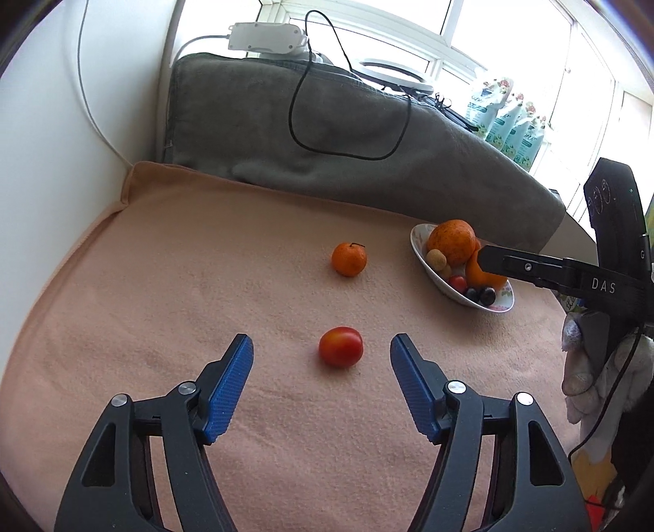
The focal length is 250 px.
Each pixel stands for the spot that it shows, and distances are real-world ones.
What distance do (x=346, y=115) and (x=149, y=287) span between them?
29.7 cm

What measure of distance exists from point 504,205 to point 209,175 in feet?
1.695

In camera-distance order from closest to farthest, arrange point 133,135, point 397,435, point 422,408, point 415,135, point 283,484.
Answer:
point 422,408
point 283,484
point 397,435
point 133,135
point 415,135

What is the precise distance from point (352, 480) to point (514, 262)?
170mm

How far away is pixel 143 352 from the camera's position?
0.139 m

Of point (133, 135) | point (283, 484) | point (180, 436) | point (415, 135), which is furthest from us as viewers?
point (415, 135)

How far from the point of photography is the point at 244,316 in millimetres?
194

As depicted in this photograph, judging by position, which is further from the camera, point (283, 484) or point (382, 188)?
point (382, 188)

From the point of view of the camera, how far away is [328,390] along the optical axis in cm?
16.4

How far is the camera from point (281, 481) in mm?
107

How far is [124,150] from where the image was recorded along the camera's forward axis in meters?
0.216

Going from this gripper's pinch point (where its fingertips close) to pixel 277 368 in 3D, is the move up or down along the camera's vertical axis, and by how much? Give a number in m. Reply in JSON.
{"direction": "down", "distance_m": 0.034}

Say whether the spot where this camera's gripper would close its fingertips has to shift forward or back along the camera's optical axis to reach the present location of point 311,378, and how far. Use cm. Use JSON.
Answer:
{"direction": "forward", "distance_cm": 3.8}

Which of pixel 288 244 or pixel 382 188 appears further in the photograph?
pixel 382 188

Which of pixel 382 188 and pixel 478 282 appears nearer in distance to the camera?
pixel 478 282

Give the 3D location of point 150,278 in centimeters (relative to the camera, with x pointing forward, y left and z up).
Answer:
(18.9, 15.6, -0.6)

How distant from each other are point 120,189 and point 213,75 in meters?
0.195

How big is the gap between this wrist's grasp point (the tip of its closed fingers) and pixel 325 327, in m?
0.079

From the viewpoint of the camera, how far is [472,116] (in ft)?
1.458

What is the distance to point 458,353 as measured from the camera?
21.9 centimetres

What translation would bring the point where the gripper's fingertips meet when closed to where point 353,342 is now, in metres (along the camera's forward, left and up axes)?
(0.046, -0.023, -0.016)

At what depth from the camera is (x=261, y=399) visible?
0.146 meters

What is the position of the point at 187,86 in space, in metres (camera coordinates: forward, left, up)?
(0.235, 0.184, 0.253)

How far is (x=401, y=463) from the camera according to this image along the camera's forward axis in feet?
0.418

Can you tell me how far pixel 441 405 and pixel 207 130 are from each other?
384 millimetres

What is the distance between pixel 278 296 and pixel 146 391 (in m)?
0.137

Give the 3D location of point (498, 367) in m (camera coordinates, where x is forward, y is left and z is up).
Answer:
(0.211, -0.194, -0.105)
